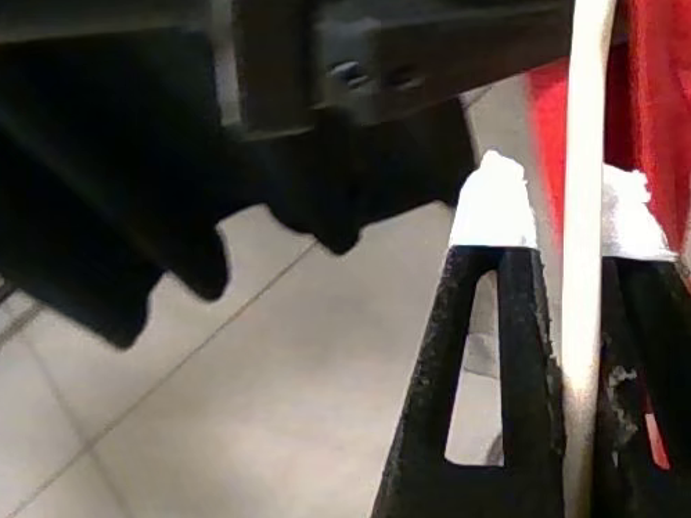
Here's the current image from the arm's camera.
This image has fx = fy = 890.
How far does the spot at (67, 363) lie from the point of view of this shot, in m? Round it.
About 1.48 meters.

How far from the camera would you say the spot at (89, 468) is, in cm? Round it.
About 137 centimeters.

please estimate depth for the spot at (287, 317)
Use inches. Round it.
About 53 inches.

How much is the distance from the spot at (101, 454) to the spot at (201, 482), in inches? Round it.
About 7 inches.

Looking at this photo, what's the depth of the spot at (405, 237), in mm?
About 1318 millimeters.

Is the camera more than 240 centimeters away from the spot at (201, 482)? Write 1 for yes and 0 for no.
0

